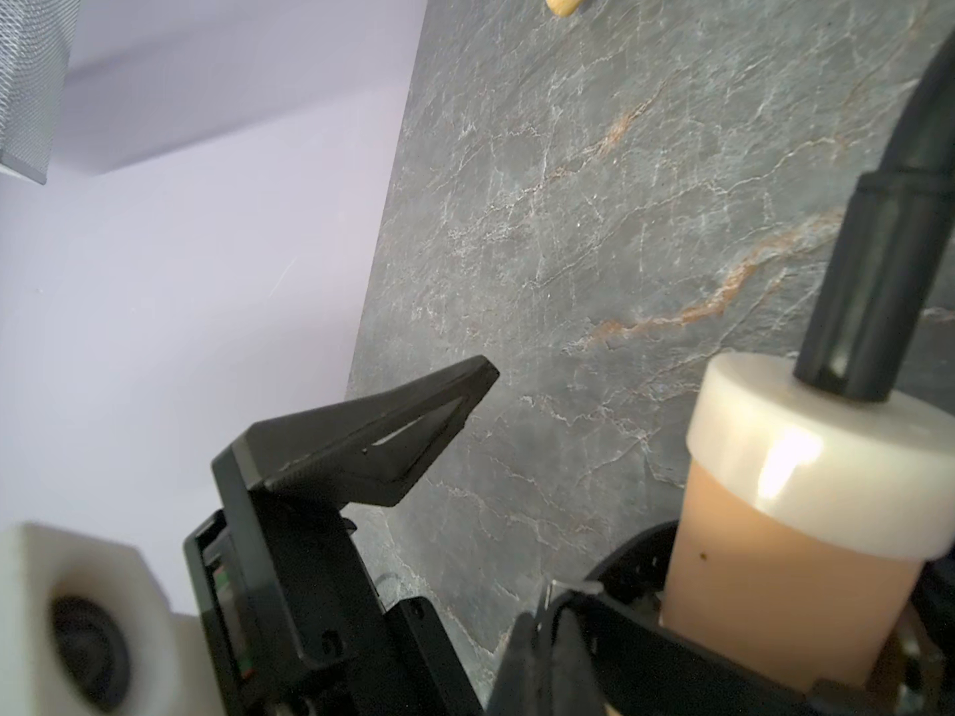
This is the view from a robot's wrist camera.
- Homework: given the wrist camera view, must the robot's hand move up or down to point directly at the black gooseneck stalk at column 905, row 203? Reply in plain English.
- Pointing the TCP at the black gooseneck stalk at column 905, row 203 means moving it in the image up.
- The gripper must shift which way to line up with the black gooseneck stalk at column 905, row 203, left or right? Reply in plain English.
- Horizontally, the black gooseneck stalk at column 905, row 203 is offset from the gripper to the right.
- how far forward must the claw go to be level with the black gooseneck stalk at column 905, row 203
Reply in plain English.
- Only counting the approach direction, the black gooseneck stalk at column 905, row 203 is forward of the fingertip plane by 6 mm.
